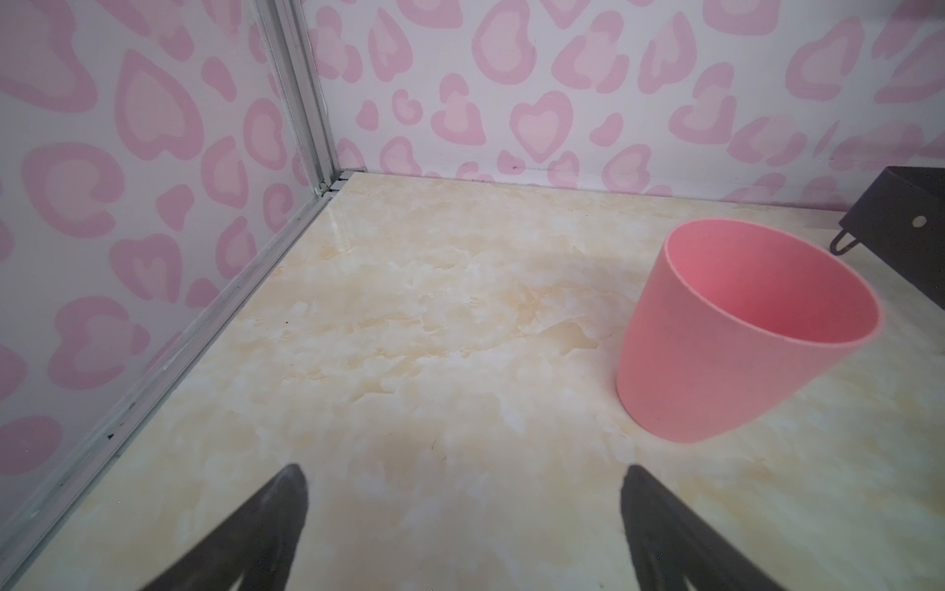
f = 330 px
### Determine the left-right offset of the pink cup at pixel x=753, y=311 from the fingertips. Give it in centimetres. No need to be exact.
From here, 17 centimetres right.

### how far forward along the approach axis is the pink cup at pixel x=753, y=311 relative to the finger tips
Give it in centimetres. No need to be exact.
10 centimetres forward.

